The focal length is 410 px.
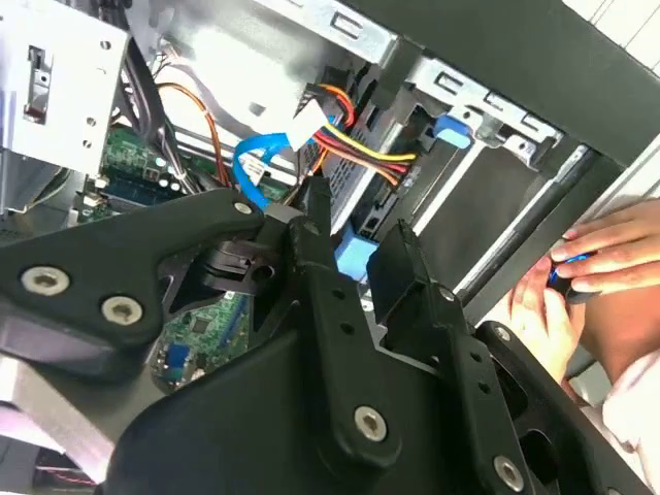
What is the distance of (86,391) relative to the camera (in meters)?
0.06

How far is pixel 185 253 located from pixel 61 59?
4.25 inches

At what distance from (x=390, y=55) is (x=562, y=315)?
39.3 centimetres

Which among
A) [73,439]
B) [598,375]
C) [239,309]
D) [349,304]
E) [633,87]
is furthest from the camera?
[598,375]

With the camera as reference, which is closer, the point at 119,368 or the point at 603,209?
the point at 119,368

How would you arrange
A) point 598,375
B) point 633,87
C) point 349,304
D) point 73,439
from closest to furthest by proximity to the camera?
point 73,439 < point 349,304 < point 633,87 < point 598,375

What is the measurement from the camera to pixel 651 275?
0.40 meters

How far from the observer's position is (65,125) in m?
0.16

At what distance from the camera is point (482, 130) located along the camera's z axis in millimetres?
193

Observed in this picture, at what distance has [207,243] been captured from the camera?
0.10 metres

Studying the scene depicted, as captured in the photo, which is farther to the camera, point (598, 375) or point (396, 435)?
point (598, 375)

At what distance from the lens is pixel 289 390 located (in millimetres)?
70

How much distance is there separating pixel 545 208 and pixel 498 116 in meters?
0.06

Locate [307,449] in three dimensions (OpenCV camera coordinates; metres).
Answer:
(-0.003, 0.031, 0.062)

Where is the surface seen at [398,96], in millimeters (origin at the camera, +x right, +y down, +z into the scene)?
(35, -74, 201)

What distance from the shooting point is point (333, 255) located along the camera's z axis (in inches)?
4.33

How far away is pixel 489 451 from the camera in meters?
0.07

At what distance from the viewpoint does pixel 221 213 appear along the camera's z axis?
0.10 m

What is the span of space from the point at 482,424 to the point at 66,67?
170 mm

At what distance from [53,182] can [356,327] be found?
1.058ft

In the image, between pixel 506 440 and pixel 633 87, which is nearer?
pixel 506 440

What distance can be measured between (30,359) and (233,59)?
0.28m

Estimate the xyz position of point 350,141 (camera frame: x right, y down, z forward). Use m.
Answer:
(0.010, -0.048, 0.190)
